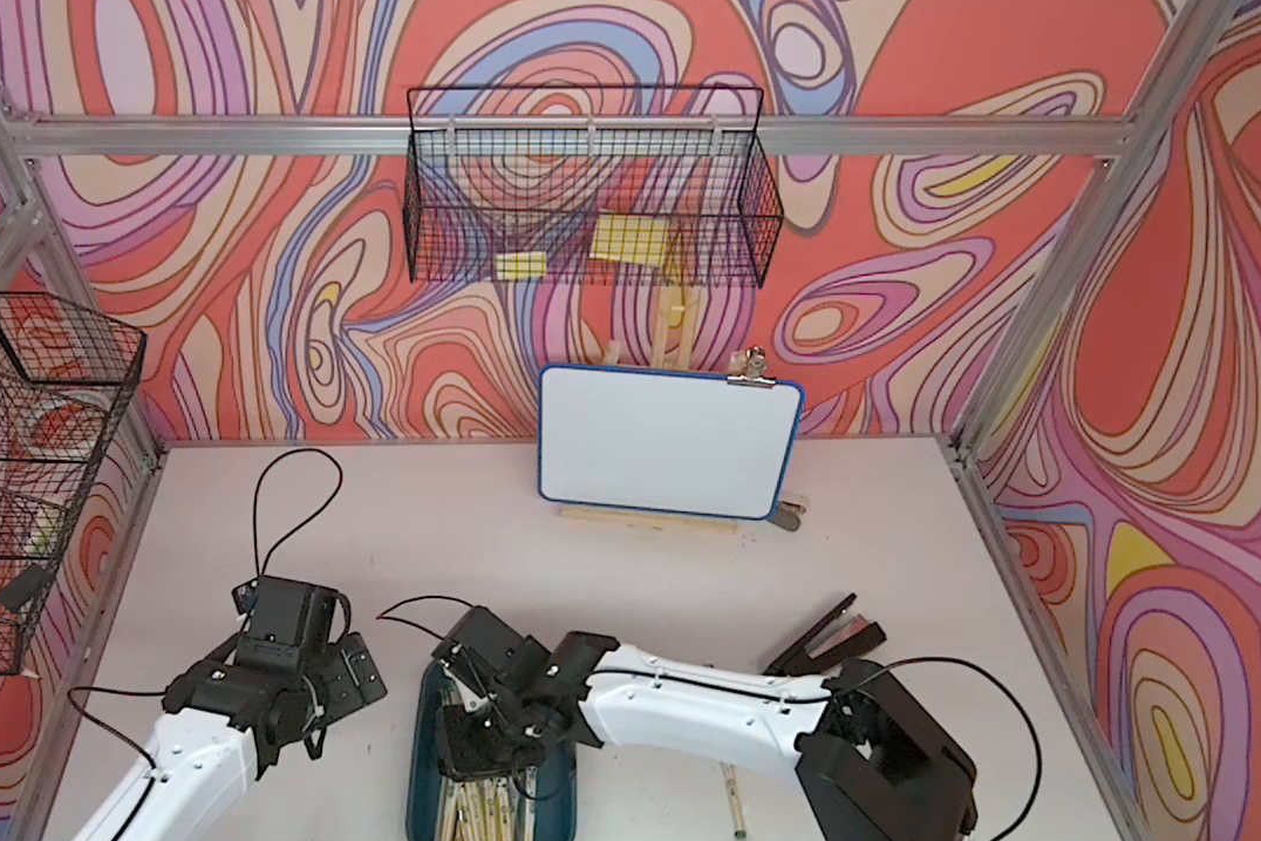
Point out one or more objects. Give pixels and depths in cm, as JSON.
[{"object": "small white whiteboard", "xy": [683, 441], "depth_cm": 99.9}, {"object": "wooden whiteboard stand", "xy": [673, 330], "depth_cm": 93.6}]
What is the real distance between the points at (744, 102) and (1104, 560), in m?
0.654
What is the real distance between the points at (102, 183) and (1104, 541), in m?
1.207
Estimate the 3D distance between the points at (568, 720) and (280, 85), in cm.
71.3
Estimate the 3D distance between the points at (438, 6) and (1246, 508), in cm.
89.2
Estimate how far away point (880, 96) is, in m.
0.907
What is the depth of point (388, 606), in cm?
82.7
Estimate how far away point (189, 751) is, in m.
0.536
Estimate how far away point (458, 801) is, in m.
0.864
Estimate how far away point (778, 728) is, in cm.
53.0
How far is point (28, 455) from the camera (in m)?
0.843
